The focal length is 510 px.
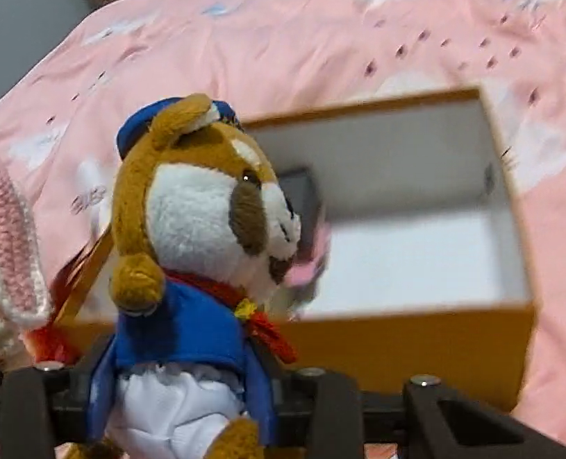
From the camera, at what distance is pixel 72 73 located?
84.4 cm

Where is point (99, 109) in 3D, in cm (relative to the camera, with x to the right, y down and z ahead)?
(-21.4, -14.4, 57.5)

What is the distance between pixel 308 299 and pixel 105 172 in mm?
253

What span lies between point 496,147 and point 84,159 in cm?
41.2

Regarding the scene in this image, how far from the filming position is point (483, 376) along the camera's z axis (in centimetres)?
28.2

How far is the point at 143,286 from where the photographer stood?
4.22 inches

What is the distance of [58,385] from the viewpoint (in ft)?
0.296

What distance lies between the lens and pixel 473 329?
10.11 inches

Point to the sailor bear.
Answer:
(198,270)

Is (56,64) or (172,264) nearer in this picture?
(172,264)

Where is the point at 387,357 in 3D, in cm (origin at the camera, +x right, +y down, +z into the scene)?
(6.0, 7.1, 28.2)

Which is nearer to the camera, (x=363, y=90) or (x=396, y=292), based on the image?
(x=396, y=292)

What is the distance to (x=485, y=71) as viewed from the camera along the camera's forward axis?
518 mm

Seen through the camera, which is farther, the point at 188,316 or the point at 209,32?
the point at 209,32

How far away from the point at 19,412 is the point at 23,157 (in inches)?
26.54

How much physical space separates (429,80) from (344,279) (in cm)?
24.3

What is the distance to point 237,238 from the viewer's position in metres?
0.124

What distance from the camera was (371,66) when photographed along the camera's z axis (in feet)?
1.769
